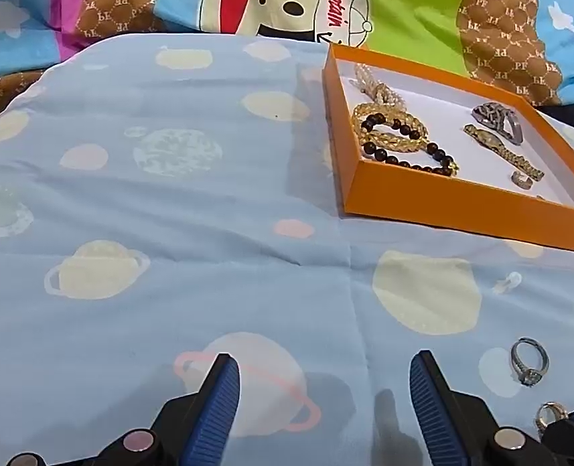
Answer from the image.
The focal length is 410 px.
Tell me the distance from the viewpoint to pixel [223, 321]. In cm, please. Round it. 15 centimetres
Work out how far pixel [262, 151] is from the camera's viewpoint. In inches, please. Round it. 10 inches
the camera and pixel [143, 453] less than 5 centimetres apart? no
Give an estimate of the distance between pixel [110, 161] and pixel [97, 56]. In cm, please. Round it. 18 centimetres
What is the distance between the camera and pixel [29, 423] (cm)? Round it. 11 centimetres
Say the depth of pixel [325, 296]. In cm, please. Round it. 17 centimetres
